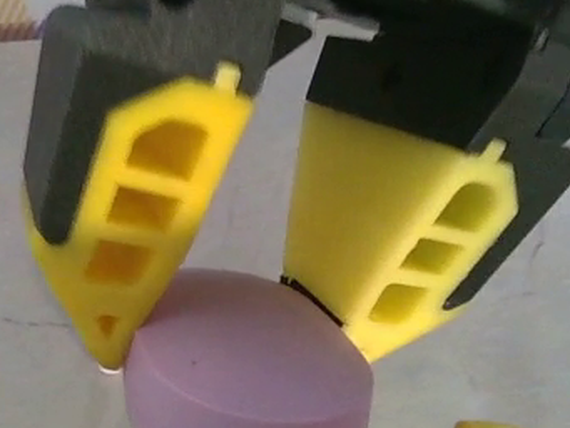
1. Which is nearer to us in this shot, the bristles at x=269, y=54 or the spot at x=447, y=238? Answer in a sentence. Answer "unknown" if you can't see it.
unknown
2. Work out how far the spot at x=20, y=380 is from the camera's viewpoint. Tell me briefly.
Close to 0.244 m.
